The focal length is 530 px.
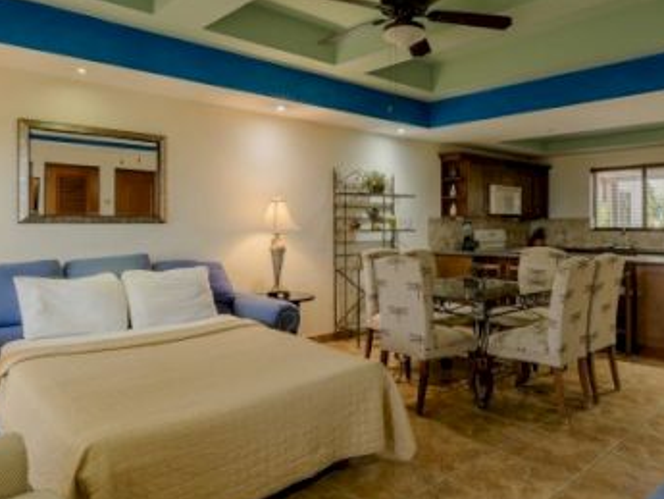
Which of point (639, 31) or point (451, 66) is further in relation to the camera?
point (451, 66)

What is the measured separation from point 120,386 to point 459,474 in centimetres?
165

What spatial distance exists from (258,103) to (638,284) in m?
3.80

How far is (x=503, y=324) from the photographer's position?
12.7ft

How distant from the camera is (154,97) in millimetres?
4320

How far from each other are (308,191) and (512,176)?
340 centimetres

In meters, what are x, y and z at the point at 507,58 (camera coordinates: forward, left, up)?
(4.57, -1.60, 1.73)

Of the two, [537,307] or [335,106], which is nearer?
[537,307]

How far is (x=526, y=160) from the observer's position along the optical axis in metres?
7.61

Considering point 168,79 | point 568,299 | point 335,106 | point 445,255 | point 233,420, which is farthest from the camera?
point 445,255

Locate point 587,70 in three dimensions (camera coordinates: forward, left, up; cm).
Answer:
(430, -221, 155)

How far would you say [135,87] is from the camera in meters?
4.09

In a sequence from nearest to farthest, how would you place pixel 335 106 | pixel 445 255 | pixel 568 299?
pixel 568 299, pixel 335 106, pixel 445 255

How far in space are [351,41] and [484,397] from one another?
2.85 meters

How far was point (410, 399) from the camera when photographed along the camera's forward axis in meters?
3.71

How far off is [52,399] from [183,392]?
494 millimetres

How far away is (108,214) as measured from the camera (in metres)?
4.14

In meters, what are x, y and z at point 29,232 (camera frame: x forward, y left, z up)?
(3.83, 2.09, 0.13)

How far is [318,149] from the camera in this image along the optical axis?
539 cm

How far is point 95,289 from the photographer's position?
3.44 m

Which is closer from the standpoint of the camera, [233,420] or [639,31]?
[233,420]

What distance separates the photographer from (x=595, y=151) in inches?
279

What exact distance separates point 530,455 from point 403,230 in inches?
146
